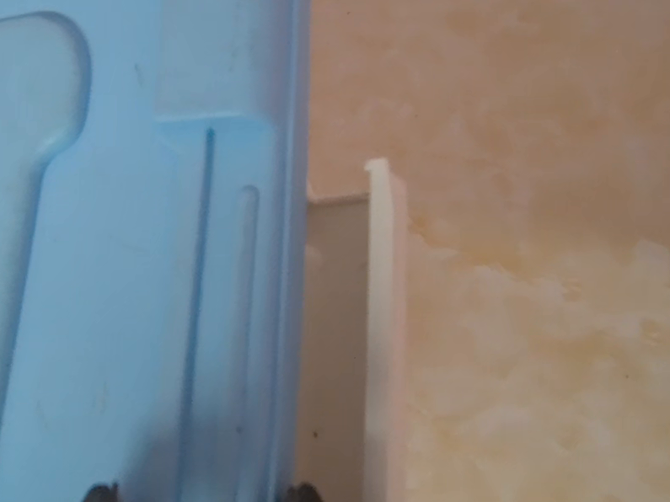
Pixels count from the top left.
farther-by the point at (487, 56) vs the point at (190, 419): 7.8 inches
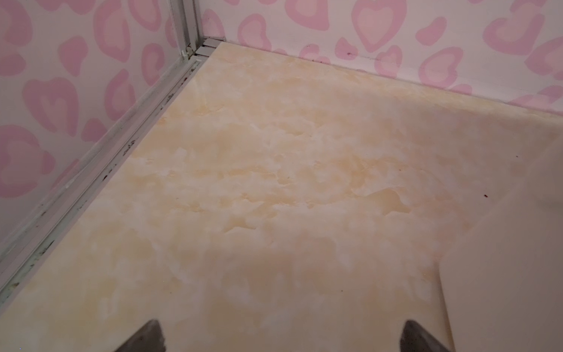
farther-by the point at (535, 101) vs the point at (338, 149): 4.4 inches
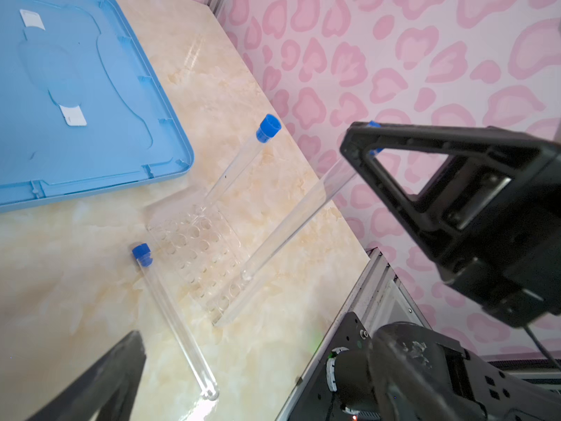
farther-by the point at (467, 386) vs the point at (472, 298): 4.4 inches
